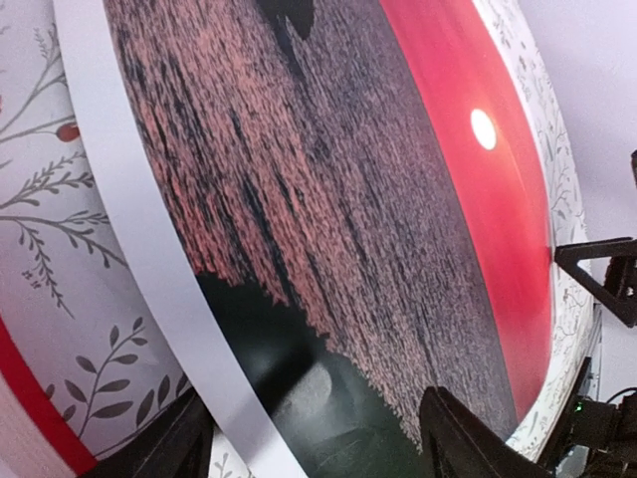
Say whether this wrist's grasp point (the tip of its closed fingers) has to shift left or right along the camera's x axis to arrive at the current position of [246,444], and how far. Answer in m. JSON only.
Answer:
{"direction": "left", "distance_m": 0.023}

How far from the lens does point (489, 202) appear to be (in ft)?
0.609

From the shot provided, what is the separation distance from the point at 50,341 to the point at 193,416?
0.047 metres

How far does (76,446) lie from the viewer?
0.233ft

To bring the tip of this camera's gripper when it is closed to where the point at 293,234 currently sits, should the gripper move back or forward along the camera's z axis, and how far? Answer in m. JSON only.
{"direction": "forward", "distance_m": 0.019}

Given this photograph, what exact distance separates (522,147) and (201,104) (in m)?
0.236

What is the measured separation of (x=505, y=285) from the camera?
0.193 m

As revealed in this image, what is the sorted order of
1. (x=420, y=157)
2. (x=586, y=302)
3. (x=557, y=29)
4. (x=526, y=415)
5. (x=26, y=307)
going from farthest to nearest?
(x=586, y=302), (x=557, y=29), (x=526, y=415), (x=420, y=157), (x=26, y=307)

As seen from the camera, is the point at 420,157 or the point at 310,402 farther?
the point at 420,157

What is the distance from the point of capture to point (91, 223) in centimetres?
8.2

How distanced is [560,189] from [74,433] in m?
0.418

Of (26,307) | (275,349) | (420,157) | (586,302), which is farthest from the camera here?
(586,302)

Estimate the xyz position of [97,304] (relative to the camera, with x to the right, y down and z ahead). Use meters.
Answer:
(-0.062, 0.020, 0.082)

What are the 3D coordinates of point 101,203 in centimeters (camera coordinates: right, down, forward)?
(-6.2, -0.9, 8.4)

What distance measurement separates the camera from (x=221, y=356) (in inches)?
3.78

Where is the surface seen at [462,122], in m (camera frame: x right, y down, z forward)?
(0.084, -0.064, 0.176)

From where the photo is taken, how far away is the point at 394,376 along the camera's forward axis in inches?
5.30

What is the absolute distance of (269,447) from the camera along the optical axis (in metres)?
0.101

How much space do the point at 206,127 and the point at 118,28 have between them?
1.85 inches

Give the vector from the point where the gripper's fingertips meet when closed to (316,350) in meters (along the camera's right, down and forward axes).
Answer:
(0.000, -0.011, 0.021)

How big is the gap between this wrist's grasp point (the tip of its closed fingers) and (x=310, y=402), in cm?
1.9

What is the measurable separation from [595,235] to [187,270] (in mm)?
516

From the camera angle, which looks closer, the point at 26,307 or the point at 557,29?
the point at 26,307

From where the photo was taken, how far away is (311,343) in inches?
4.46

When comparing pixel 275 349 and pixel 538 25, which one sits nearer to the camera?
pixel 275 349

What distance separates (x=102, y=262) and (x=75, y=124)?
42 millimetres

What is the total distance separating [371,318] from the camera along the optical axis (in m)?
0.129
